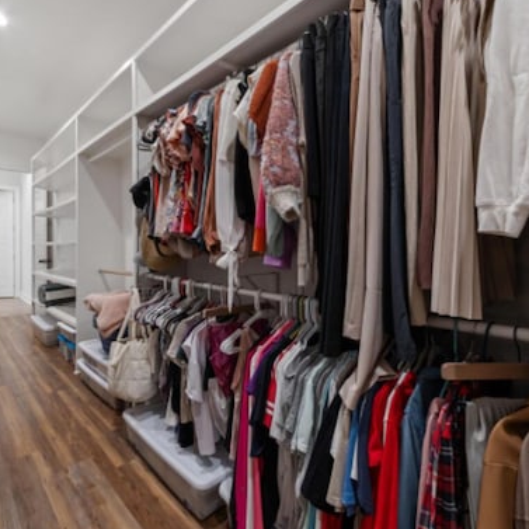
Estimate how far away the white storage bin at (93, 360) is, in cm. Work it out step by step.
Edges: (94, 338), (94, 373)
Real size ≈ 26.2 cm
Apparent size = 373 - 338 = 35 px
Focal length ≈ 320 px
Depth = focal length × real size / apparent size = 320 × 26.2 / 35 = 239.5 cm
